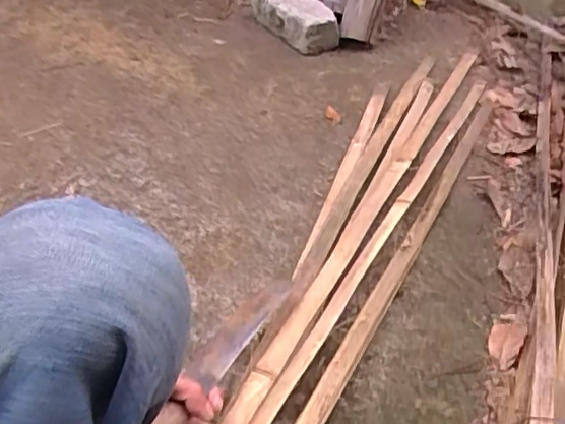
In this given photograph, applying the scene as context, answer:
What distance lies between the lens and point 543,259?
768 millimetres

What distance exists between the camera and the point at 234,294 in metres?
0.80

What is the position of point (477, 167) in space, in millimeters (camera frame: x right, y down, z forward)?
(301, -69, 971)

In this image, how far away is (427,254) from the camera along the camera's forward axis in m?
0.84

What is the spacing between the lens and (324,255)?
812mm

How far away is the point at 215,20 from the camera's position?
1.29m

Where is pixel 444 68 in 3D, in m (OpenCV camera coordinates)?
(0.304, -0.269, 1.185)

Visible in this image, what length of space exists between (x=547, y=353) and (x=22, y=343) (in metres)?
0.56

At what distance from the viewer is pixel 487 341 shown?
736mm

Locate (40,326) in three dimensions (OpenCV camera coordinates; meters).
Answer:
(-0.098, 0.047, 0.257)

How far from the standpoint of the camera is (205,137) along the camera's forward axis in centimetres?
103.5

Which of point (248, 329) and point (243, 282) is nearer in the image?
point (248, 329)

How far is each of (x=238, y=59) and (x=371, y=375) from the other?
27.81 inches

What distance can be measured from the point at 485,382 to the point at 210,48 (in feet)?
2.65

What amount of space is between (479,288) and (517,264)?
0.07 m

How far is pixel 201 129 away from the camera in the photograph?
1053 millimetres

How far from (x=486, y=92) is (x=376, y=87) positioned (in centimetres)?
19.4

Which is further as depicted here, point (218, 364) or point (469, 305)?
point (469, 305)

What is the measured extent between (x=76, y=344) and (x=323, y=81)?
956 mm

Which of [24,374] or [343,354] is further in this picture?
[343,354]

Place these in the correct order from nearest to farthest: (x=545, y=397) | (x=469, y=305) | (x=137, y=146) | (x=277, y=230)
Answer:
(x=545, y=397) → (x=469, y=305) → (x=277, y=230) → (x=137, y=146)

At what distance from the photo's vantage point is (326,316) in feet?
2.35

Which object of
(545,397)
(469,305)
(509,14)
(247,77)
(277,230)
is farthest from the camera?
(509,14)
